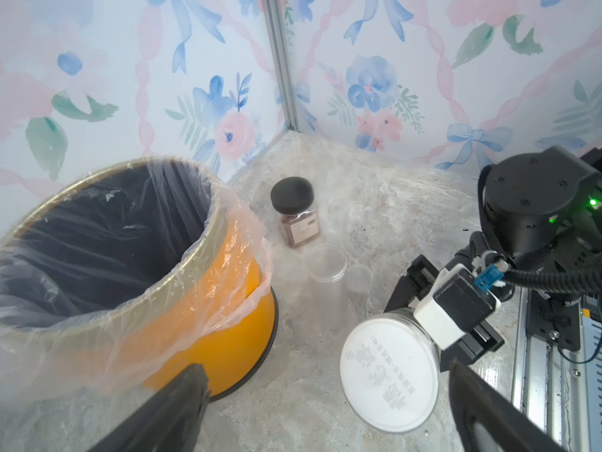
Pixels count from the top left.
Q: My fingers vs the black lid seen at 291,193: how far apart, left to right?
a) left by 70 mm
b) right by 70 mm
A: a)
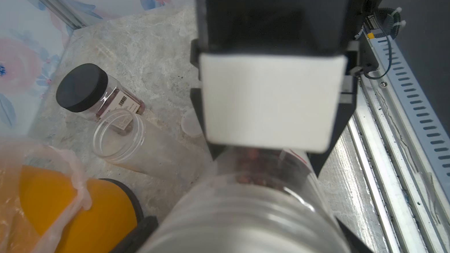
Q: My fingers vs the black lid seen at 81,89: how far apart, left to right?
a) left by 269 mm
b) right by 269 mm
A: a)
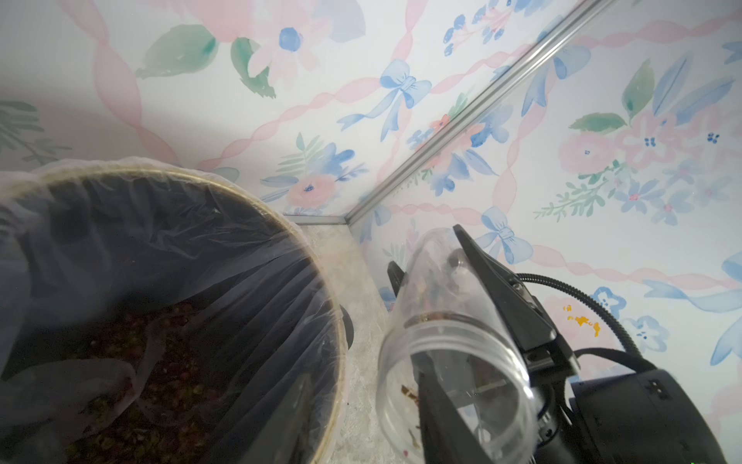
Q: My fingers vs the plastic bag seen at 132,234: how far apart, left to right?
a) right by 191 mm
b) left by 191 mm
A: b)
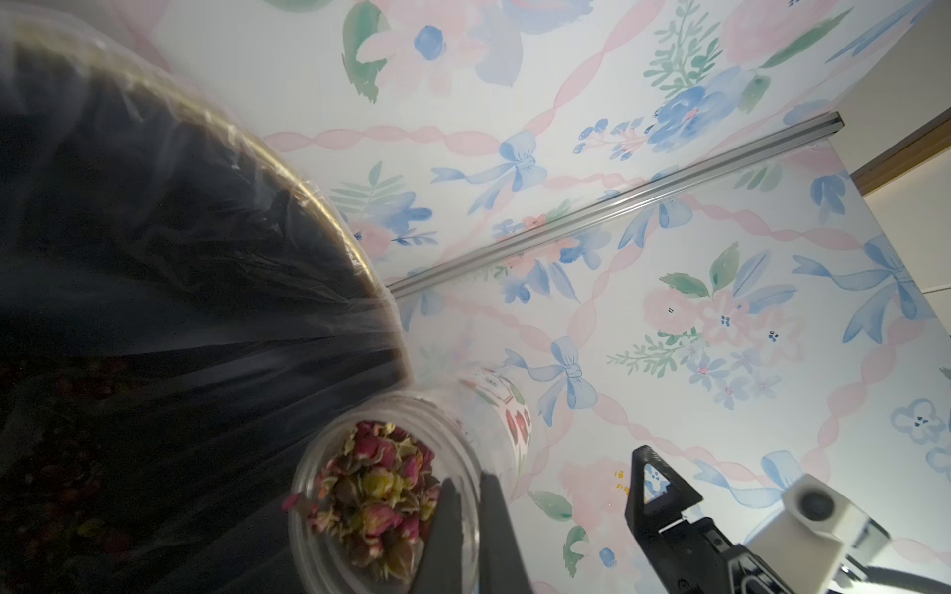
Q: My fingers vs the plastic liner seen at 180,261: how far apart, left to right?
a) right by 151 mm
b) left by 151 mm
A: b)
